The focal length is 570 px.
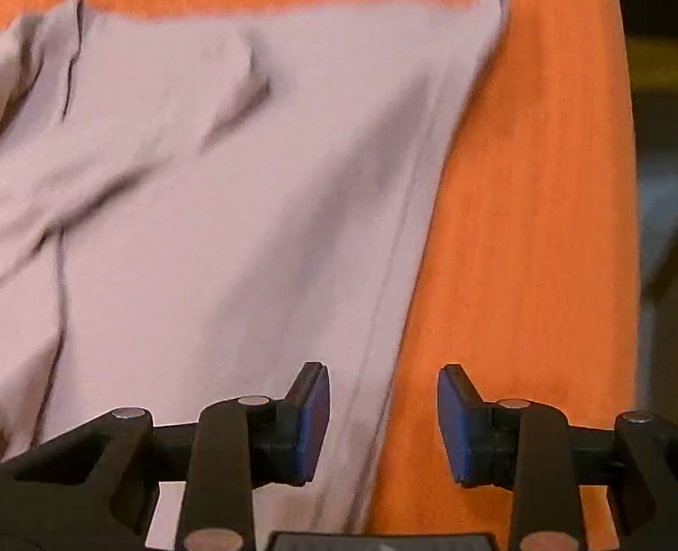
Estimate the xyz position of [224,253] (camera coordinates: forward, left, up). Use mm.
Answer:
(274, 56, 10)

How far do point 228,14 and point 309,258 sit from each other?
8.80 inches

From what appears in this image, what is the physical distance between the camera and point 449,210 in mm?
263

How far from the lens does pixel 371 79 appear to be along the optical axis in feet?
1.001

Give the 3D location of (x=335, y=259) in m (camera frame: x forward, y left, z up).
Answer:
(0.260, 0.002, 0.007)

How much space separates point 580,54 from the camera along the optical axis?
29.0 centimetres

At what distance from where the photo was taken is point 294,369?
240mm

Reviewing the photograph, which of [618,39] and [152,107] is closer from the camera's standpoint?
[618,39]

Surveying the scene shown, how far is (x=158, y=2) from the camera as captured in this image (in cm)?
42.0

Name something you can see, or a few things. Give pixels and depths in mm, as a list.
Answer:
- pink sweatshirt (183, 180): 302 mm

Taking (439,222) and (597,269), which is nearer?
(597,269)

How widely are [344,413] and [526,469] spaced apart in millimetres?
157

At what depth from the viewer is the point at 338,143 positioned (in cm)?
29.0

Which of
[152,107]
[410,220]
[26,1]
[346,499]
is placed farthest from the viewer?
[26,1]

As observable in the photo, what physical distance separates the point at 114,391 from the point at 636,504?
0.778 ft

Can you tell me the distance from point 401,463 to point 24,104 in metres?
0.381

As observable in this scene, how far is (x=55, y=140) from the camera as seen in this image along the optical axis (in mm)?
343

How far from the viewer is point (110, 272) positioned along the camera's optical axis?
28.4 centimetres
